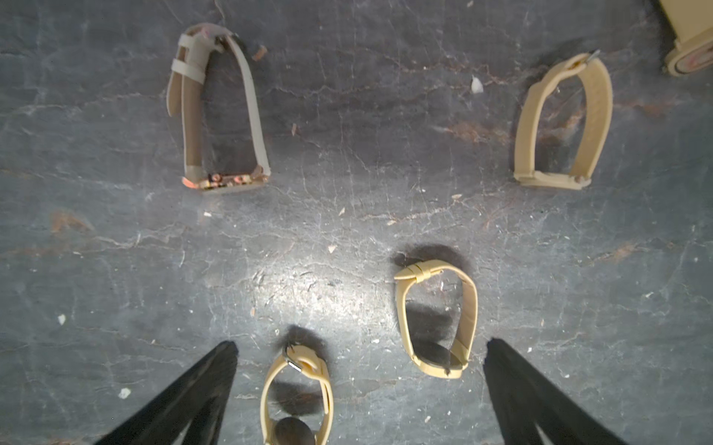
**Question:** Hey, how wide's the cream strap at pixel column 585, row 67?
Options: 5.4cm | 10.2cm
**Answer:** 5.4cm

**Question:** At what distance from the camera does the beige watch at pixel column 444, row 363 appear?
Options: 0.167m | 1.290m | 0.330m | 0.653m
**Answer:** 0.167m

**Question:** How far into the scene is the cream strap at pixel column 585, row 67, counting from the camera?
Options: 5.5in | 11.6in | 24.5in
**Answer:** 5.5in

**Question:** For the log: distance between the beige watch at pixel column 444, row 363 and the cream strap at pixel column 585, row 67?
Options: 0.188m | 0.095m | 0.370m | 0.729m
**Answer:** 0.188m

